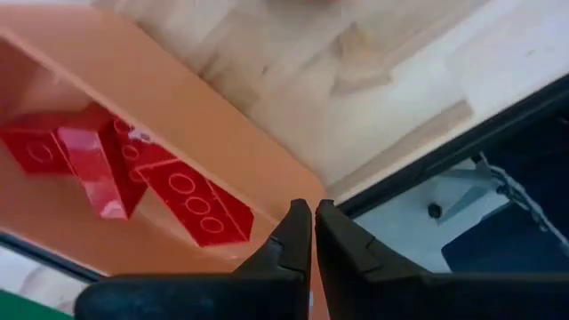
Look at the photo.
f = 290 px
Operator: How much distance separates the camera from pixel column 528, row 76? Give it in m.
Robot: Close to 0.155 meters.
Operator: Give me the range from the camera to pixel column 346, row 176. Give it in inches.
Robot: I'd estimate 7.8 inches.
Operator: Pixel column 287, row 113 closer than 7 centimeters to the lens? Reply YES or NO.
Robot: NO.
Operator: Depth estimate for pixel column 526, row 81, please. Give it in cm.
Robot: Pixel column 526, row 81 sits about 15.6 centimeters away.
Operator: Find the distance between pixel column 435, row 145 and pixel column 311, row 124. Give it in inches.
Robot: Around 3.2 inches, point to point.
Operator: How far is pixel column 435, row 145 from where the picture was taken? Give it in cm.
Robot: 18.2 centimeters, roughly.
